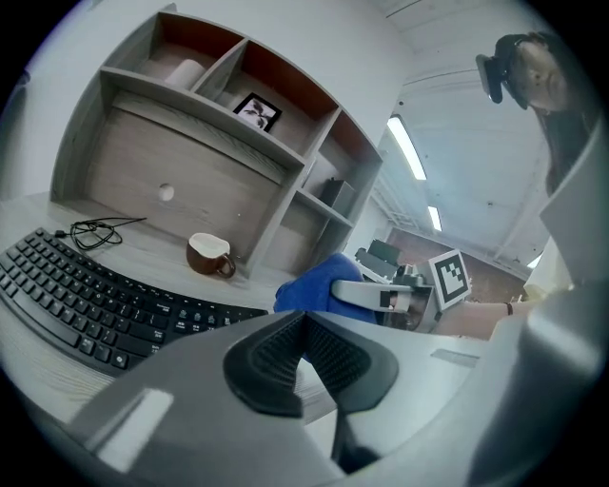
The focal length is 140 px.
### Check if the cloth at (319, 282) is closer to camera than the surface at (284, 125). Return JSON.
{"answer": true}

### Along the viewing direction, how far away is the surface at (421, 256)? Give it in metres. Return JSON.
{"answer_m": 3.82}

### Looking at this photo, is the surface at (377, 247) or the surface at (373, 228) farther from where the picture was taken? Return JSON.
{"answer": "surface at (373, 228)"}

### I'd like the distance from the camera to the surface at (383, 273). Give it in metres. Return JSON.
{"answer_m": 2.29}

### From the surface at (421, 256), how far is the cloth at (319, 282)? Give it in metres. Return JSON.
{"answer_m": 5.21}

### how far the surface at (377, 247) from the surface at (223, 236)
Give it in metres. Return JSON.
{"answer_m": 2.78}

